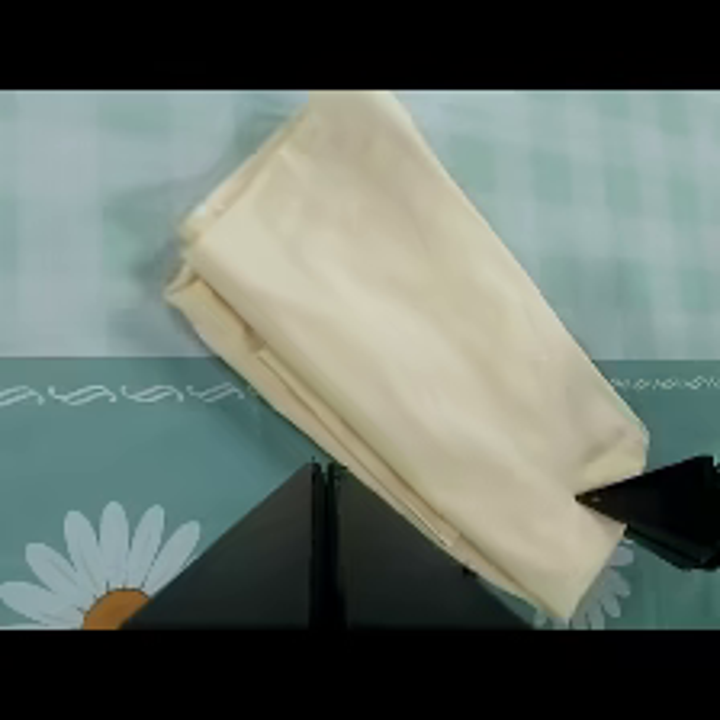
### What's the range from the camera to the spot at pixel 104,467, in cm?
~37.1 cm

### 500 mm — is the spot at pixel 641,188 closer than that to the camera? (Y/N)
N

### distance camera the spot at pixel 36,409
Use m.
~0.359 m

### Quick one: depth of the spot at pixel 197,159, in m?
~0.419 m

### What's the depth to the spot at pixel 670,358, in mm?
~603 mm

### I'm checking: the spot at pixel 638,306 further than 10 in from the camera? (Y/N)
Y

